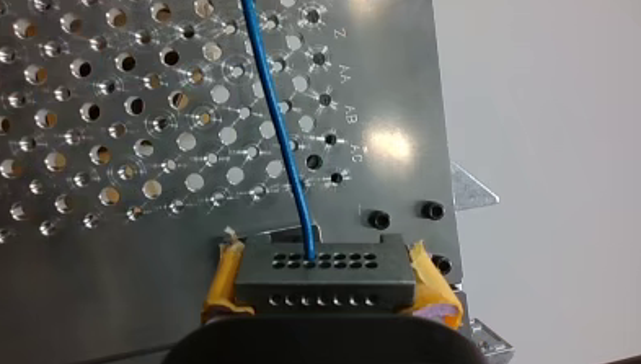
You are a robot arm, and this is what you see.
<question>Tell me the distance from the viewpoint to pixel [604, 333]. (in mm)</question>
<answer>335 millimetres.</answer>
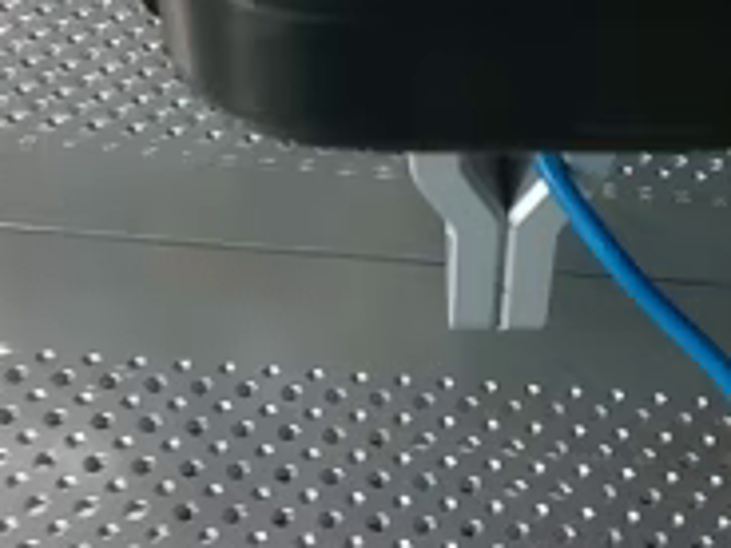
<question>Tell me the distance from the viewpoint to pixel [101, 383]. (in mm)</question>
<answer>540 millimetres.</answer>
